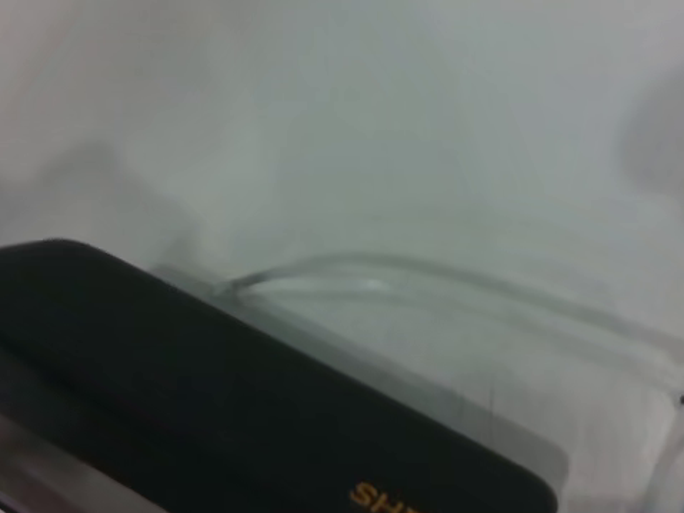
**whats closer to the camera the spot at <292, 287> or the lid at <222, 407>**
Closer: the lid at <222, 407>

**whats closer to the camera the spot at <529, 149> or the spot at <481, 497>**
Closer: the spot at <481, 497>

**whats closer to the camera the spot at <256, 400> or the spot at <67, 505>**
Closer: the spot at <256, 400>

